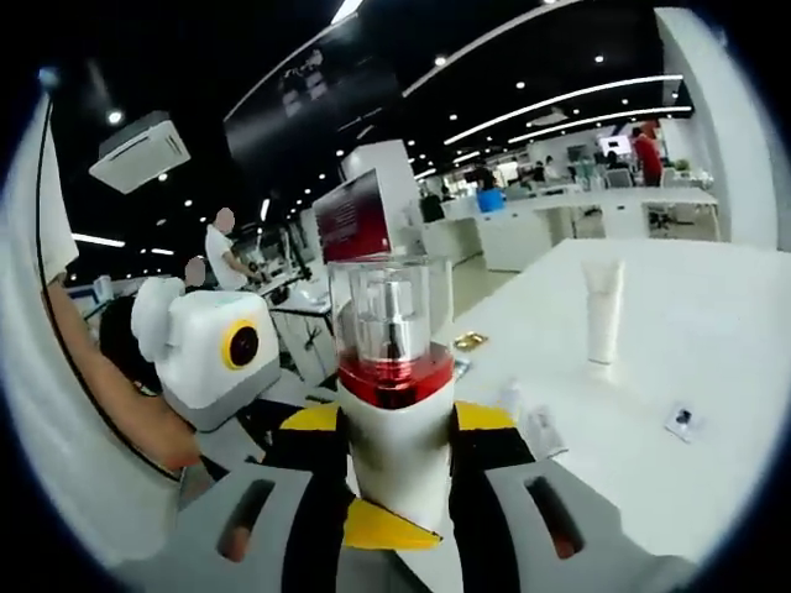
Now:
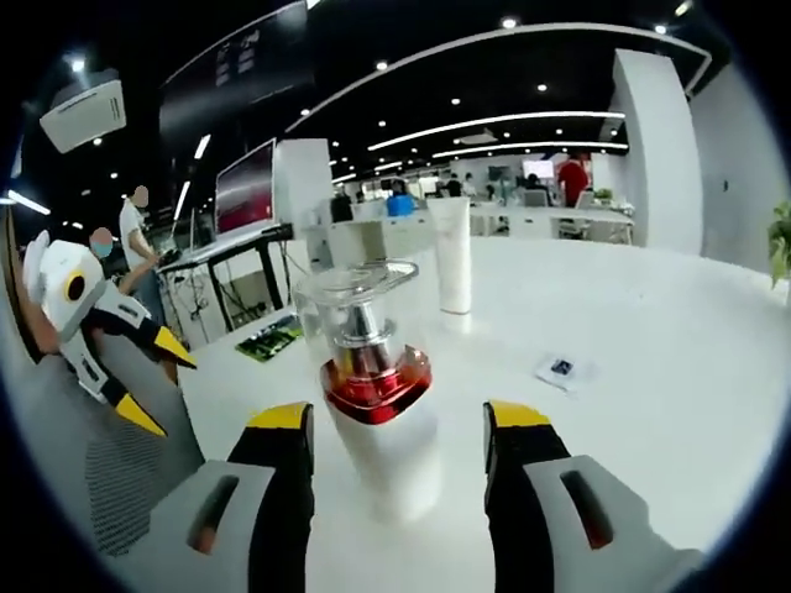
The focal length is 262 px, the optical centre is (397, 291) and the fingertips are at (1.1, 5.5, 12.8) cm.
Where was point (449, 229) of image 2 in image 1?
[605, 289]
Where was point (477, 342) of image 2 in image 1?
[618, 393]
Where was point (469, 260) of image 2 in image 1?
[617, 311]
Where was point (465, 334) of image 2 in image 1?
[607, 383]
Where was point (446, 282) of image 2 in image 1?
[596, 332]
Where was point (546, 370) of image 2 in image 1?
[673, 420]
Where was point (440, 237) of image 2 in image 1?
[597, 296]
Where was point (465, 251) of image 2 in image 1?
[616, 305]
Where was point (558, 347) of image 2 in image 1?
[685, 395]
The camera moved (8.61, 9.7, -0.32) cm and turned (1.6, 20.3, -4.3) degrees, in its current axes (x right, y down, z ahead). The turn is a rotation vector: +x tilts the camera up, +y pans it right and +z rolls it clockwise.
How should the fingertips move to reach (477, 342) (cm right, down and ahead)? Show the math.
Same point in image 1: (618, 393)
Lens distortion: too large to triangulate
Depth by eye ≈ 32.8 cm
Right of the camera ≈ 10.5 cm
Down from the camera ≈ 6.7 cm
Offset = (right, down, depth) − fingertips = (10.5, 6.7, 32.8) − (1.1, 5.5, 12.8) = (9.4, 1.2, 20.0) cm
Between the fingers? no
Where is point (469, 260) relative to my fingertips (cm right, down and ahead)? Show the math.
Same point in image 1: (617, 311)
Lens distortion: too large to triangulate
Depth by eye ≈ 33.0 cm
Right of the camera ≈ 9.3 cm
Down from the camera ≈ -4.1 cm
Offset = (right, down, depth) − fingertips = (9.3, -4.1, 33.0) − (1.1, 5.5, 12.8) = (8.2, -9.6, 20.2) cm
Between the fingers? no
